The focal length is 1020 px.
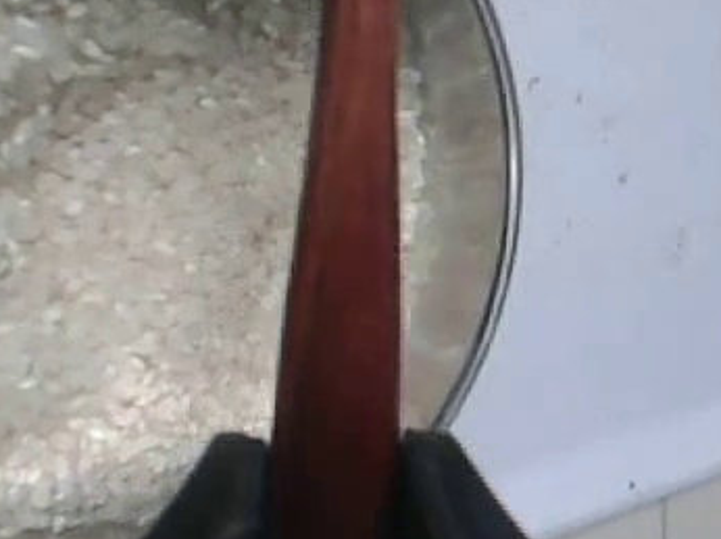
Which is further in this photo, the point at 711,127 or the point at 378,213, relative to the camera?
the point at 711,127

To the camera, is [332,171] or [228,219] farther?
[228,219]

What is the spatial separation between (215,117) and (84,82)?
0.024 m

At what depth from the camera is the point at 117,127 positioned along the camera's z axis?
174mm

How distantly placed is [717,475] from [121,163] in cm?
24.8

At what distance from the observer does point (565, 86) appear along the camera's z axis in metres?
0.263

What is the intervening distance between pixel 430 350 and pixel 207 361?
1.65 inches

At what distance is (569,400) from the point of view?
29.7 cm

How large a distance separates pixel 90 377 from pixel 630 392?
183 millimetres

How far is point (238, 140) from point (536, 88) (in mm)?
103

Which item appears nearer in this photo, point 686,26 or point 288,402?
point 288,402

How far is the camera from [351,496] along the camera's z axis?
0.107m

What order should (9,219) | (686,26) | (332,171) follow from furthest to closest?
1. (686,26)
2. (9,219)
3. (332,171)

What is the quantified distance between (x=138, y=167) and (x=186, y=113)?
0.013 m

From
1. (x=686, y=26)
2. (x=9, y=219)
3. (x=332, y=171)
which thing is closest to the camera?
(x=332, y=171)

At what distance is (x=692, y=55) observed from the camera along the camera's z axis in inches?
11.14

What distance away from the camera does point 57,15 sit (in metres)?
0.159

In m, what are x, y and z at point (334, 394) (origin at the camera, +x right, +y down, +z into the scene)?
(-0.003, 0.013, 0.106)

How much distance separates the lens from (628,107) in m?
0.276

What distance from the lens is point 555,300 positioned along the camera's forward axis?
0.930 feet

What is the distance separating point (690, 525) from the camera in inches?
13.60

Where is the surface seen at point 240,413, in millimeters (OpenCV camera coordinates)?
(-23, 27, 195)

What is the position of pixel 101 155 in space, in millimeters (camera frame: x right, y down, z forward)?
(-44, -20, 175)
